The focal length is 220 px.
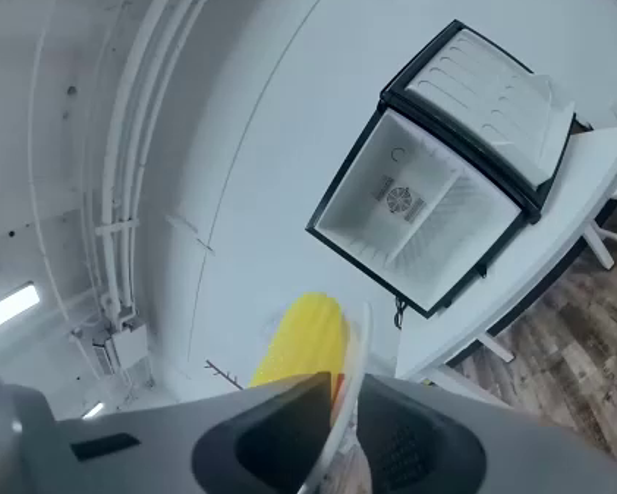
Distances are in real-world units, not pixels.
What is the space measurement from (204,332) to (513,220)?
9.008 feet

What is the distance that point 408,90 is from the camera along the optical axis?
408mm

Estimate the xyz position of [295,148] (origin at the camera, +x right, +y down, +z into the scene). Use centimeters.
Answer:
(-8.9, -59.0, 129.6)

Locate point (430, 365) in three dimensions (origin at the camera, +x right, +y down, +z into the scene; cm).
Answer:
(33.2, 33.2, 50.8)

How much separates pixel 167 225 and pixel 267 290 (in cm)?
124.7

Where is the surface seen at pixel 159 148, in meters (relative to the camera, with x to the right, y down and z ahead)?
(-1.406, -0.914, 1.846)

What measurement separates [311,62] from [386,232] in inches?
43.82

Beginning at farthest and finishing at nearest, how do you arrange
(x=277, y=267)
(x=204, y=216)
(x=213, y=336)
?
1. (x=213, y=336)
2. (x=204, y=216)
3. (x=277, y=267)

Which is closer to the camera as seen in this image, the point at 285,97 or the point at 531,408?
the point at 531,408

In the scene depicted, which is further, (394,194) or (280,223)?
(280,223)

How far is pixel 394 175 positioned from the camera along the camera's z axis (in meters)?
0.693

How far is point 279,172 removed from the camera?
4.550ft

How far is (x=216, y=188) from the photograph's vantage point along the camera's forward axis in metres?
1.661

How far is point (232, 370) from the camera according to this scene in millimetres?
2342

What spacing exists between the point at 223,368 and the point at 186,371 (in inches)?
44.73

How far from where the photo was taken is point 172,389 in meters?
3.763

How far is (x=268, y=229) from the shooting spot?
1.540 m

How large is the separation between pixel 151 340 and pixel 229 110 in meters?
3.722

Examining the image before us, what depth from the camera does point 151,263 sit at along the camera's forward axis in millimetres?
2414

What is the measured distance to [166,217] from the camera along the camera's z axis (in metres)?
2.034

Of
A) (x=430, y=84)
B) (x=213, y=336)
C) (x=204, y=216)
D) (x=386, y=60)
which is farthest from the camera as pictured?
(x=213, y=336)

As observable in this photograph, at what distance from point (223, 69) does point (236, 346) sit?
94.74 inches
